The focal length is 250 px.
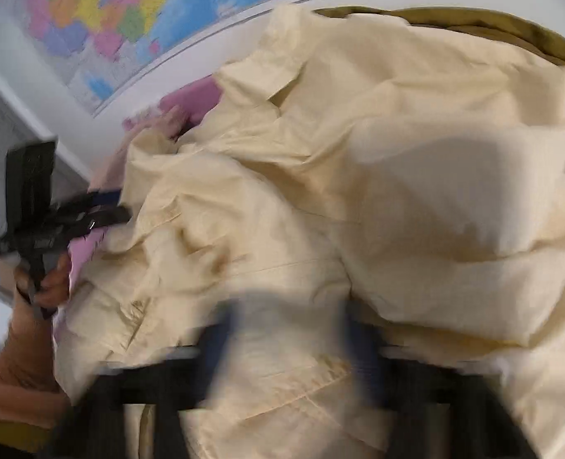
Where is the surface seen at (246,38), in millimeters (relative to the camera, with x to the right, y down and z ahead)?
(-52, -270, 282)

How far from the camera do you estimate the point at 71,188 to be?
3.549ft

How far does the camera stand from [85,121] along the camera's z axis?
57.7 cm

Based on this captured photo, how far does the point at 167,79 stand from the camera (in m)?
0.386

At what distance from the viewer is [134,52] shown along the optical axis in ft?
1.075

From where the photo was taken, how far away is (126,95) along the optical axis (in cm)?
44.6

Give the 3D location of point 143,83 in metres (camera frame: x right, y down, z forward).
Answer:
(-0.287, -0.304, 0.407)

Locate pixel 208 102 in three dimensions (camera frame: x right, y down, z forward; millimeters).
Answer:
(-129, -224, 394)

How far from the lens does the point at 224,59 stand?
12.78 inches

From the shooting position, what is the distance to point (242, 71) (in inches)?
8.42

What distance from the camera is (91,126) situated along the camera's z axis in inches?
23.45

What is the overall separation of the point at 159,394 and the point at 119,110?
2.255 ft

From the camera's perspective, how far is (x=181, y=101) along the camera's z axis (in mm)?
413
